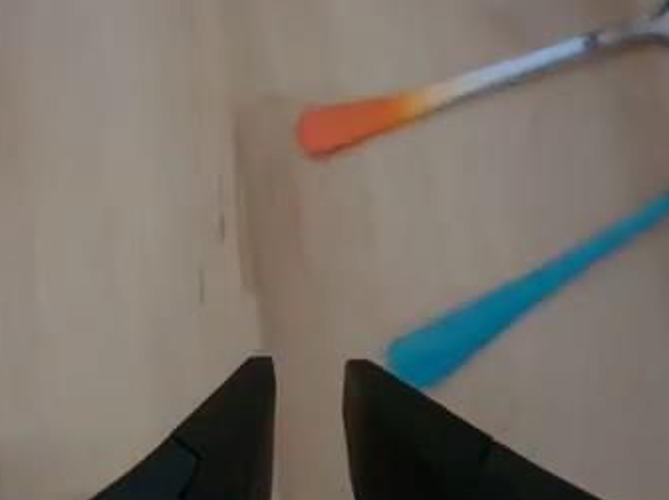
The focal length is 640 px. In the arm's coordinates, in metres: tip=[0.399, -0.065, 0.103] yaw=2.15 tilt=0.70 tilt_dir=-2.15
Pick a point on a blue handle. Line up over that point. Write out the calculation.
Blue handle: pixel (435, 350)
Where the gripper would land: (398, 430)
Error right in the image ~ 0.014 m
Error up in the image ~ 0.025 m
Image right, in the arm's axes = (cos(yaw), sin(yaw)) = (cos(2.15), sin(2.15)) = (-0.547, 0.837)
Image up, in the arm's axes = (-sin(yaw), cos(yaw)) = (-0.837, -0.547)
Move = error right * image right + error up * image up = 0.014 * (-0.547, 0.837) + 0.025 * (-0.837, -0.547) = (-0.029, -0.002) m
New position = tip + move = (0.399, -0.065) + (-0.029, -0.002) = (0.370, -0.067) m
Length of the move = sqrt((-0.029)**2 + (-0.002)**2) = 0.029 m
Lined up to begin with (within 0.02 m)? 0.029 >= 0.02, so no
